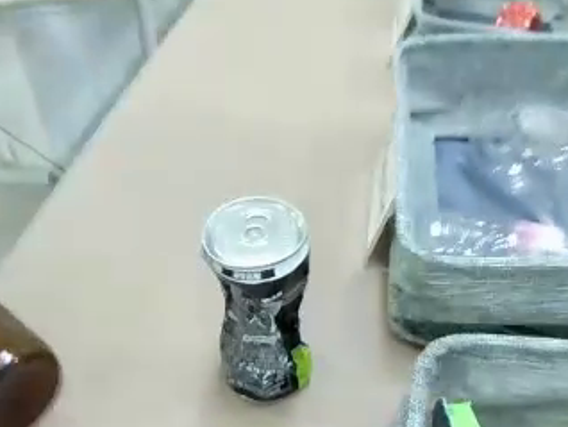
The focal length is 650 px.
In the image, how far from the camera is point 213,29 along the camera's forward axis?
843mm

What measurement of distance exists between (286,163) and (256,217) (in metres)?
0.262

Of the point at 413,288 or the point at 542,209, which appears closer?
the point at 413,288

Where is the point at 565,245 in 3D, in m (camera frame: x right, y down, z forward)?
(0.194, 0.019, 0.418)

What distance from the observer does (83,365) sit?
1.389ft

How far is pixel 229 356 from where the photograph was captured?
0.389 meters

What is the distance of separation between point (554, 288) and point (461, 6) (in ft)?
1.960

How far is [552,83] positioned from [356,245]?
263 mm

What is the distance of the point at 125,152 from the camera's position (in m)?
0.623

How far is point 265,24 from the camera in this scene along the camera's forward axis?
2.772 ft

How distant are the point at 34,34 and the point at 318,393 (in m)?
1.778

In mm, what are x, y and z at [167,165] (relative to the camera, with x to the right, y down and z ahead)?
(-109, -46, 602)

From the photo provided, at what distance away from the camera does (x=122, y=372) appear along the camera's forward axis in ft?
1.375

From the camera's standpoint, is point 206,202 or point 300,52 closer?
point 206,202

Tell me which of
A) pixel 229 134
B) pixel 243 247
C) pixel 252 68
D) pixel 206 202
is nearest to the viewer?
pixel 243 247

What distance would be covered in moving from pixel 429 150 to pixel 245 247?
307 millimetres

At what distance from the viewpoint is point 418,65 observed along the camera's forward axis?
0.583 meters

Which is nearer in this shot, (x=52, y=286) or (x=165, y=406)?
(x=165, y=406)

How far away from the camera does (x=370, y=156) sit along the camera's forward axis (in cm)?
60.1

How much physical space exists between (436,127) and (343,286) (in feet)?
0.708

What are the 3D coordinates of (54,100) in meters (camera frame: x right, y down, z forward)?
(-0.739, -0.376, 2.003)

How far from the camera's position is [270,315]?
0.350 meters

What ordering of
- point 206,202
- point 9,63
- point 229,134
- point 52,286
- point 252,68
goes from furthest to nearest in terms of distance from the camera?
point 9,63 > point 252,68 > point 229,134 > point 206,202 > point 52,286
